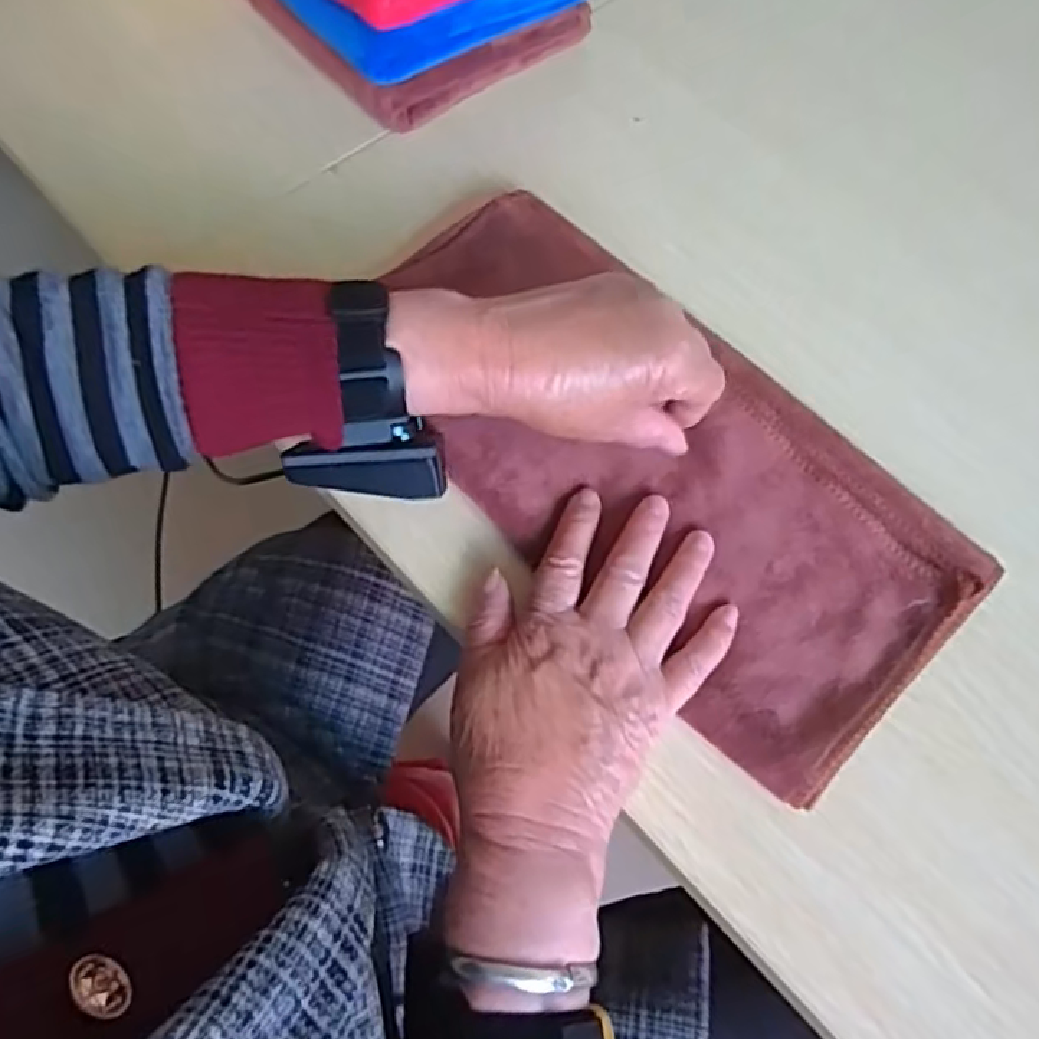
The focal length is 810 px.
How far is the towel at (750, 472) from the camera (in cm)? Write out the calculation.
Edge pixels: (391, 269), (904, 691)
Actual span ≈ 33.6 cm
Apparent span = √((904 − 391)² + (691 − 269)²) = 664 px
Distance from the camera = focal length × actual span ÷ apparent span = 810 × 33.6 ÷ 664 = 41.0 cm
